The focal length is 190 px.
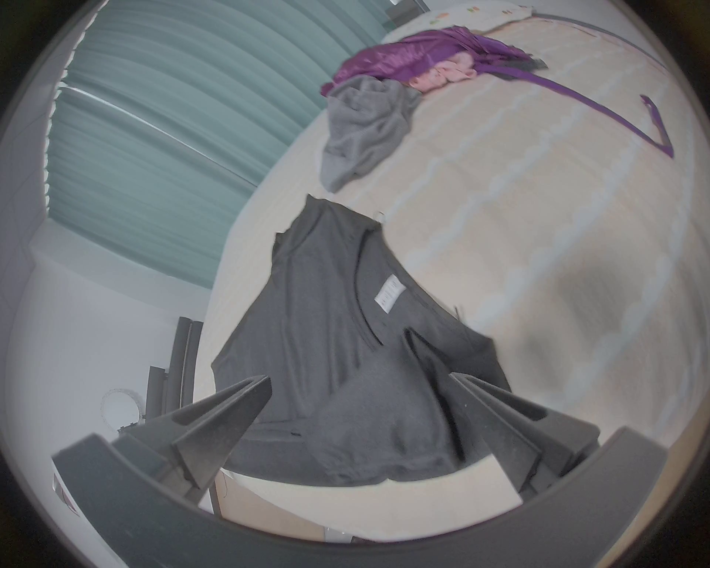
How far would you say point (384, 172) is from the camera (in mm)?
253

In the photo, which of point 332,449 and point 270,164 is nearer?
point 332,449

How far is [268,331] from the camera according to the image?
0.311 m

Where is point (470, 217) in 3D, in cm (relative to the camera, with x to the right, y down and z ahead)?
(10.4, -6.1, 15.2)

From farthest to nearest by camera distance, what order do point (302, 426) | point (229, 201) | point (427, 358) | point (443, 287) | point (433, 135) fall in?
point (229, 201) > point (433, 135) > point (302, 426) > point (443, 287) > point (427, 358)

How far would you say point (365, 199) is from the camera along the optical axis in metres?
0.259

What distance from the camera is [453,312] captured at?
0.140 meters

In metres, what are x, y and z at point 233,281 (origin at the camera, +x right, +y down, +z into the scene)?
(-0.438, -0.008, 0.616)

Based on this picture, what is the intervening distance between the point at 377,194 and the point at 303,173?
1.228 feet

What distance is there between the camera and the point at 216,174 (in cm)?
117.0

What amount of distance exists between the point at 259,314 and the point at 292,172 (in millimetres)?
516

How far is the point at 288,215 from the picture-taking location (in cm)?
44.7

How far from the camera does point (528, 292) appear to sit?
106 mm

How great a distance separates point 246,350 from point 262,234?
35.3 centimetres

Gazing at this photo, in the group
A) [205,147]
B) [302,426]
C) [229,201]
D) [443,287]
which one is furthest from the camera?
[229,201]

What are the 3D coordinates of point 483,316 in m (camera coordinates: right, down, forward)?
(0.095, 0.024, 0.124)

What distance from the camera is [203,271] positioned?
192.6cm

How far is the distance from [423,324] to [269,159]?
1.603m

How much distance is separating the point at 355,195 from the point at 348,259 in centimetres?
11.8

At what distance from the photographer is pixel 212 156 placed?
1.050m

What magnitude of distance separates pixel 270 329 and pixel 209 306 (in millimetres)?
851

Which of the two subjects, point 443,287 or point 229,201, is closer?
point 443,287

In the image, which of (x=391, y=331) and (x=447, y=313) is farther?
(x=391, y=331)
